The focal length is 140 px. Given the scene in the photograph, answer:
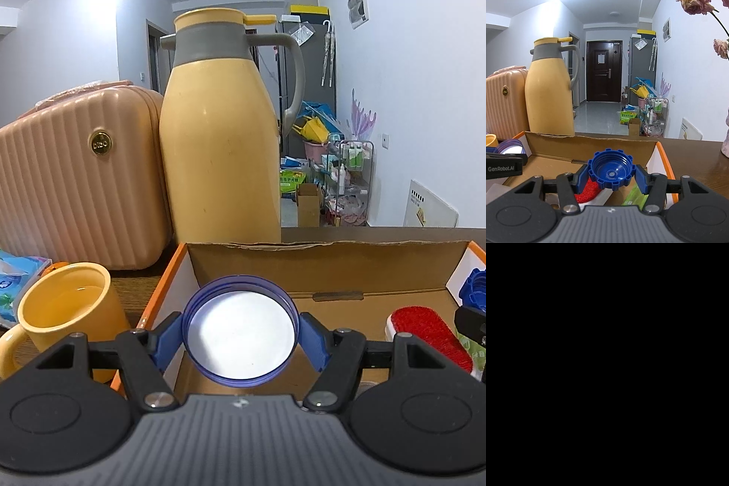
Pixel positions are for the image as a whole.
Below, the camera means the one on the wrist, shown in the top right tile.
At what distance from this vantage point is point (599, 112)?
142.54 inches

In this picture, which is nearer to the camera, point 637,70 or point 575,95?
point 637,70

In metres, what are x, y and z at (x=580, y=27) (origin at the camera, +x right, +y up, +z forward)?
(-0.842, 2.892, 3.459)

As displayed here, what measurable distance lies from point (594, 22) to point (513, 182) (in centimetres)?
468.5

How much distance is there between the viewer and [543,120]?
342 mm

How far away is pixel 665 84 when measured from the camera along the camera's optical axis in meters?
1.938

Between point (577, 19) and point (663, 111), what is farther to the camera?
point (577, 19)

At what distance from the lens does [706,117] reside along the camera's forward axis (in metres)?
0.826

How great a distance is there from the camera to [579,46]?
3.672 metres

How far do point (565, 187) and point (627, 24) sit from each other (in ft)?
15.462

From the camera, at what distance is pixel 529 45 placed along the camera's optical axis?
2.231 meters

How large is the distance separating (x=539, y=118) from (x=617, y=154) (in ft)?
0.895

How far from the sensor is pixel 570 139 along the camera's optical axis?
0.299 metres

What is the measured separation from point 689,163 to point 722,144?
201 millimetres

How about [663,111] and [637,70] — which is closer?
[663,111]

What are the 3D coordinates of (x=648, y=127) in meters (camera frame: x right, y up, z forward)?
(0.589, -0.087, 1.945)

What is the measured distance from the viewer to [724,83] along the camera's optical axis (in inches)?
24.00
